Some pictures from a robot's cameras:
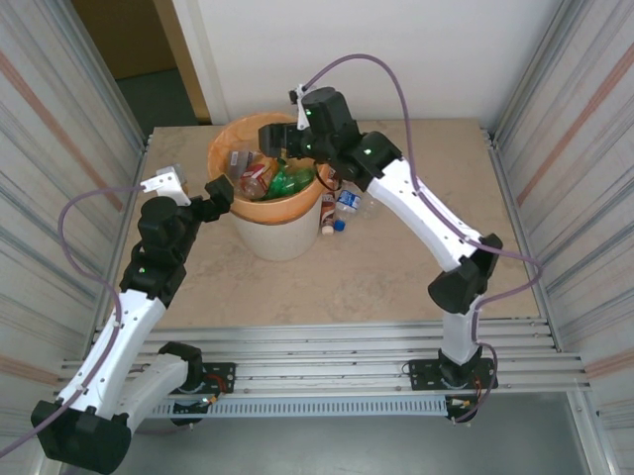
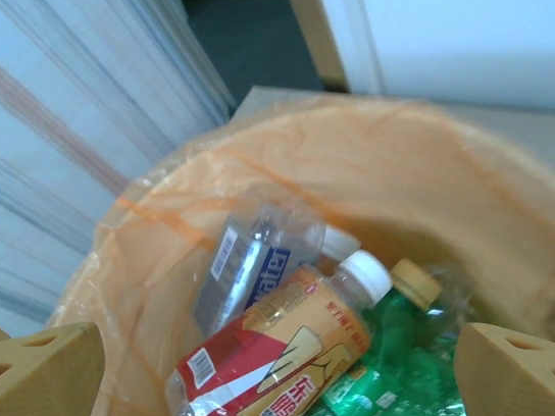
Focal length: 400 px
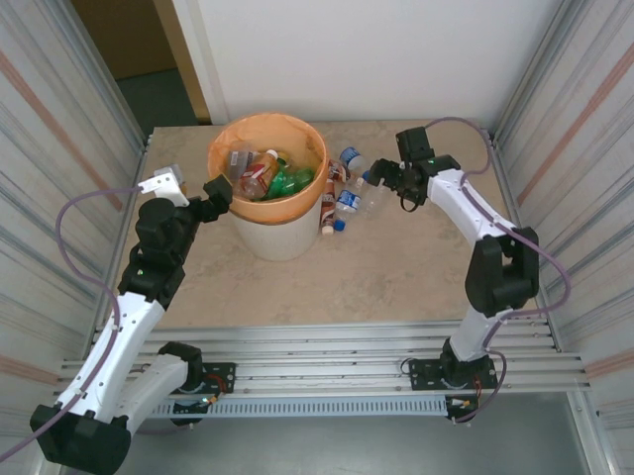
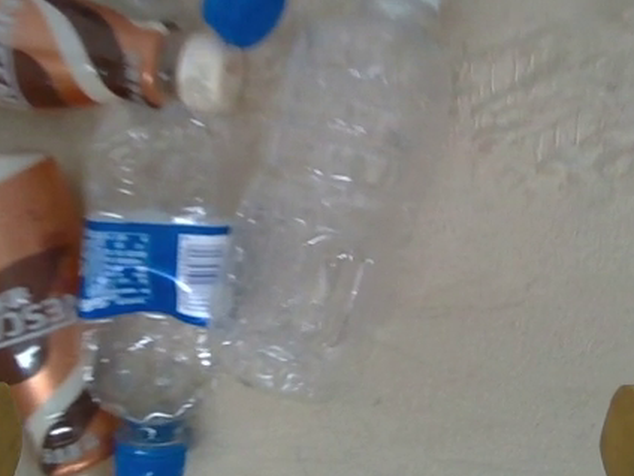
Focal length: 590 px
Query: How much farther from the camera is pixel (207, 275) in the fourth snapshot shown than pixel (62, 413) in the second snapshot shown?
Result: 15.1 cm
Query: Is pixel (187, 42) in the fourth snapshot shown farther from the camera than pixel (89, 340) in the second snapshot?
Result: yes
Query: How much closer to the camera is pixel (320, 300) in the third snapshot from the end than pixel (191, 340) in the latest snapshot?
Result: 3.6 cm
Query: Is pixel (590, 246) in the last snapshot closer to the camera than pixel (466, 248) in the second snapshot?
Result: yes
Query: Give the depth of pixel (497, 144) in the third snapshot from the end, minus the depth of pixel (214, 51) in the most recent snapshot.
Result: -6.1 cm
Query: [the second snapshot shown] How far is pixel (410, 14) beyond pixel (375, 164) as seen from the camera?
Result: 26.5 cm
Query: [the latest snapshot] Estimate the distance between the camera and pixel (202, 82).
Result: 23.5 cm
